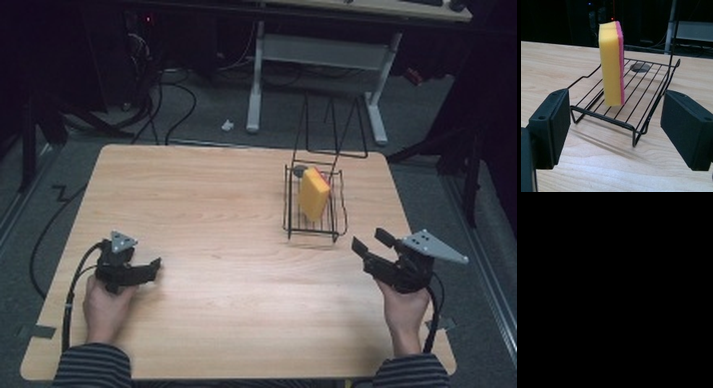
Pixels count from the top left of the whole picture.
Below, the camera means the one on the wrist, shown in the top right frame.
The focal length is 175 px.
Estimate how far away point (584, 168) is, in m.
0.234
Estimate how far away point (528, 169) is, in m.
0.049
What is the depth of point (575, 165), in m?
0.239
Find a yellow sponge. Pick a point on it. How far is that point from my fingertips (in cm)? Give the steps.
Where the fingertips would meet: at (615, 106), depth: about 11.2 cm
Yellow sponge: at (610, 65), depth: about 22.8 cm
Forward = object depth - fingertip depth = 22.8 - 11.2 = 11.6 cm
Right of the fingertips: about 0.4 cm
Down from the fingertips: about -4.7 cm
Straight-line distance = sqrt(forward^2 + right^2 + down^2) = sqrt(11.6^2 + 0.4^2 + (-4.7)^2) = 12.5 cm
